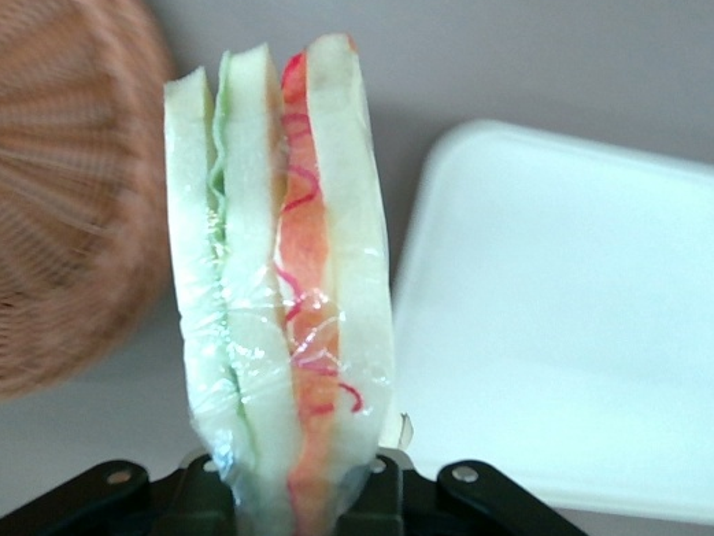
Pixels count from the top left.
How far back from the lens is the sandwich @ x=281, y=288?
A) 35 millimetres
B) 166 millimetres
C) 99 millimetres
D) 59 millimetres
C) 99 millimetres
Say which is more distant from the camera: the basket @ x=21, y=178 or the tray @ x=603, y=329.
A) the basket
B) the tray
B) the tray
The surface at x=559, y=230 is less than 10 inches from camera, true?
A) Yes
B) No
B) No
